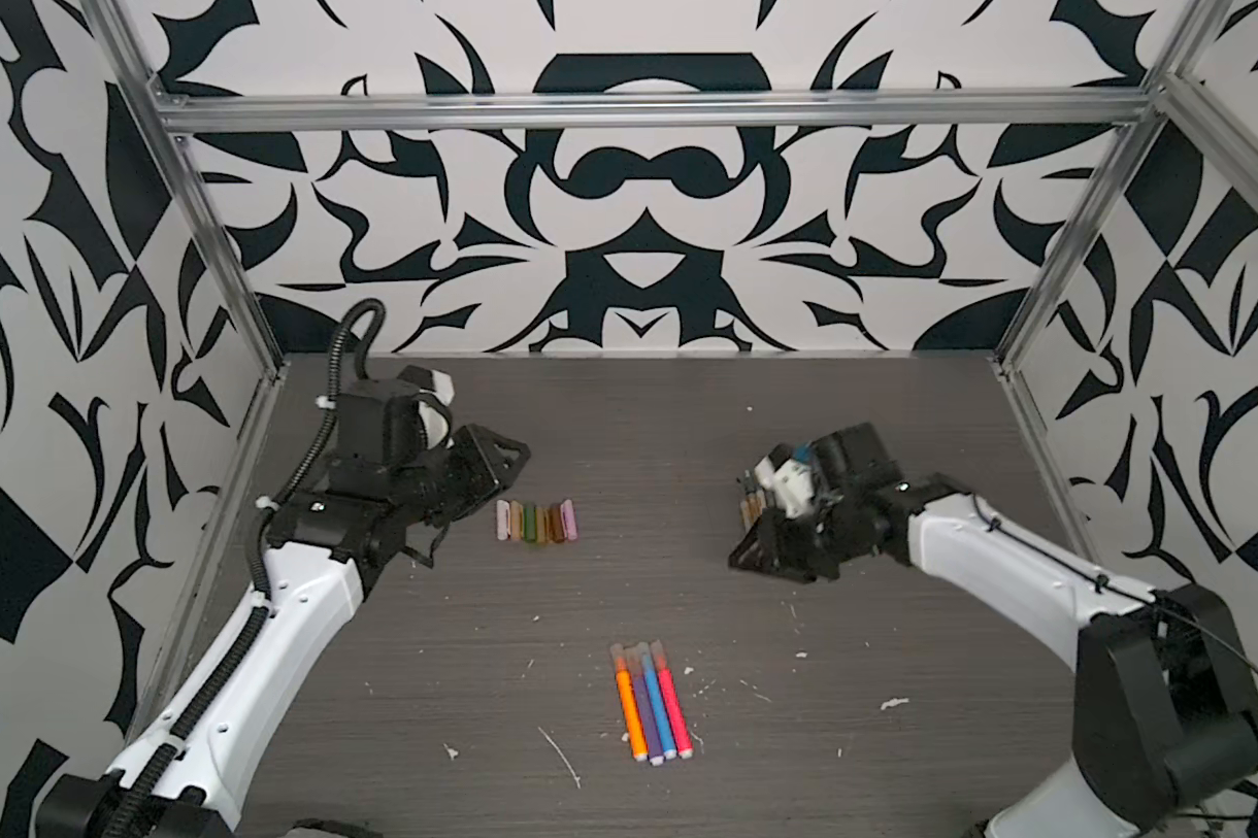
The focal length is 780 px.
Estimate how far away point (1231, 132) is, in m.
0.827
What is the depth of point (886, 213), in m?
1.096
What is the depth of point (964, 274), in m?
1.156
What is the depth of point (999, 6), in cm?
87.4
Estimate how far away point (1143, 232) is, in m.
0.979
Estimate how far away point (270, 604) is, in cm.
50.0
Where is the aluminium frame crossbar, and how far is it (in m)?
(415, 108), 0.958 m
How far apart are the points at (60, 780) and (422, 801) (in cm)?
47.4
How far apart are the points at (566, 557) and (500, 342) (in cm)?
41.1
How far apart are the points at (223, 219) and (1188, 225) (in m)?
1.220
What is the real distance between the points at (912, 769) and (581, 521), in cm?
48.0
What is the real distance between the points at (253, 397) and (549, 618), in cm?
64.2
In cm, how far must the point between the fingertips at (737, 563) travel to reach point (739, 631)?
10.6
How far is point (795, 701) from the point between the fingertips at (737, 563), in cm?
17.1
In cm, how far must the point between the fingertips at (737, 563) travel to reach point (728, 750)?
20.3
